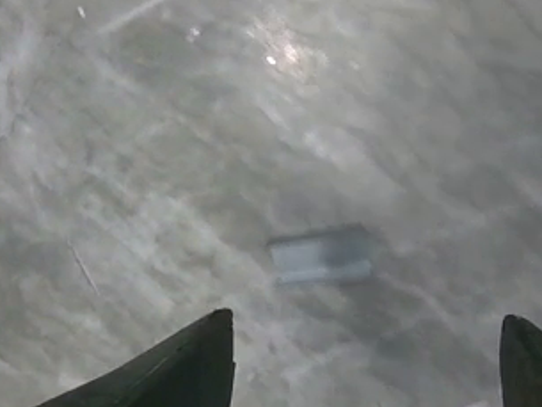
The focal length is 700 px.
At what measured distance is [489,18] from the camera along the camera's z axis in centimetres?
15.5

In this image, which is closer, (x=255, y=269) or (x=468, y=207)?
(x=468, y=207)

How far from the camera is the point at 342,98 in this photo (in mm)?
172

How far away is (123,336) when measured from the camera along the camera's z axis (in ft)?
0.709

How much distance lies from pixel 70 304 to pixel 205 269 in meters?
0.046

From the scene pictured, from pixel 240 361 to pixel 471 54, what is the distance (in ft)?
0.357

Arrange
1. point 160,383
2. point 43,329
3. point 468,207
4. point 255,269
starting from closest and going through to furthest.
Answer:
point 160,383
point 468,207
point 255,269
point 43,329

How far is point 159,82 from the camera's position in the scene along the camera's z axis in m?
0.185

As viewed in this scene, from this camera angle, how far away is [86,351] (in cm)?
22.2

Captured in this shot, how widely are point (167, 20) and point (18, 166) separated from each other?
0.204 feet

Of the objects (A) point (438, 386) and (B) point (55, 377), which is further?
(B) point (55, 377)

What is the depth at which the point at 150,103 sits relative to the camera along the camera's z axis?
18.8 cm

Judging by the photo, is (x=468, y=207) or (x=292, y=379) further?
(x=292, y=379)

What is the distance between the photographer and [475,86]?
161 millimetres

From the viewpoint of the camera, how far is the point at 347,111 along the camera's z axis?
0.173 metres

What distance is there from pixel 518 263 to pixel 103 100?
4.53 inches

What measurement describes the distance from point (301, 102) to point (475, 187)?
48 mm

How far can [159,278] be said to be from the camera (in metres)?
0.205

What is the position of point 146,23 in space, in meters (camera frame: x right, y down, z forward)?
(-0.030, -0.044, 0.181)

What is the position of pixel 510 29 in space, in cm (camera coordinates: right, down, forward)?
(5.4, -4.0, 15.5)

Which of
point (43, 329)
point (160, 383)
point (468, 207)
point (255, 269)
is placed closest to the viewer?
point (160, 383)

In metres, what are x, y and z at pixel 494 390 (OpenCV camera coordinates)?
(0.062, 0.052, 0.185)

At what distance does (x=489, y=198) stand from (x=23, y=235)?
0.133 meters
